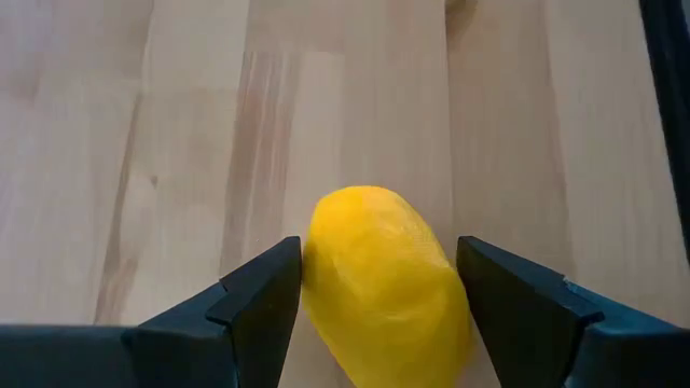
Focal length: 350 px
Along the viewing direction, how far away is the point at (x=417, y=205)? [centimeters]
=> 14.6 centimeters
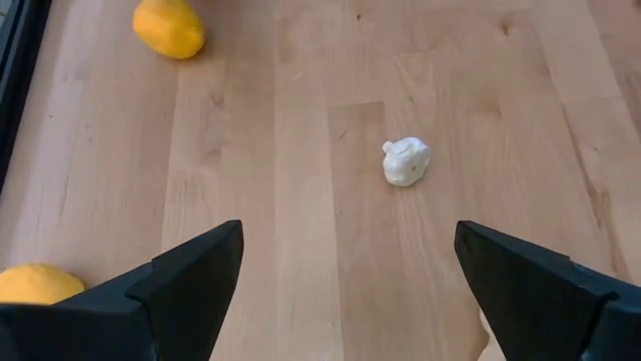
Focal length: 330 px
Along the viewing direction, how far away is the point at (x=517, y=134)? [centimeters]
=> 25.4 centimeters
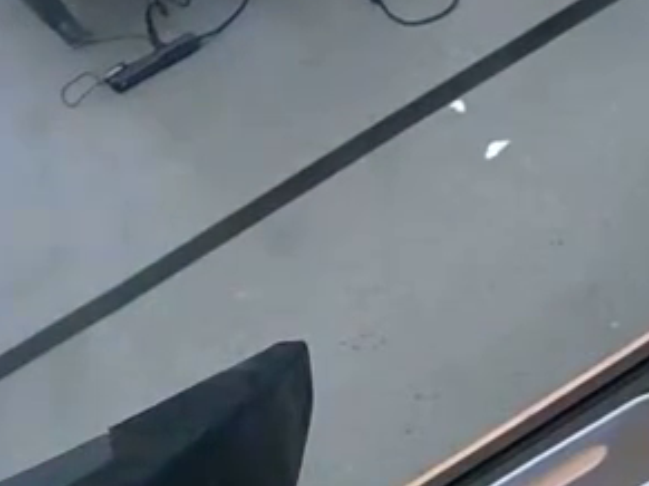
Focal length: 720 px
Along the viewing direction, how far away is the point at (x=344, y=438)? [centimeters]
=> 135.1 centimeters
